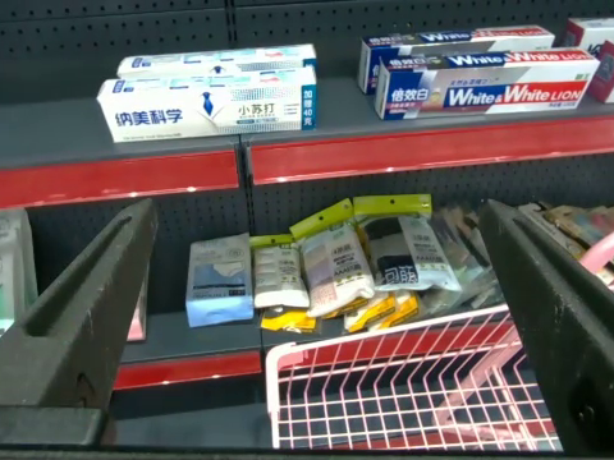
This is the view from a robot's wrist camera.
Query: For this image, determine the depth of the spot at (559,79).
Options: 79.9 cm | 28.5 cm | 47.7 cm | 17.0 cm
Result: 47.7 cm
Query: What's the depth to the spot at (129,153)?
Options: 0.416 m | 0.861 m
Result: 0.416 m
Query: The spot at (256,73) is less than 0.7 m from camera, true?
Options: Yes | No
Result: Yes
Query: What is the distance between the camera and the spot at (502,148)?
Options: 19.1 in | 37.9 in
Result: 19.1 in
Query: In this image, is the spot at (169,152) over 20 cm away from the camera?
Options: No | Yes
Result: Yes
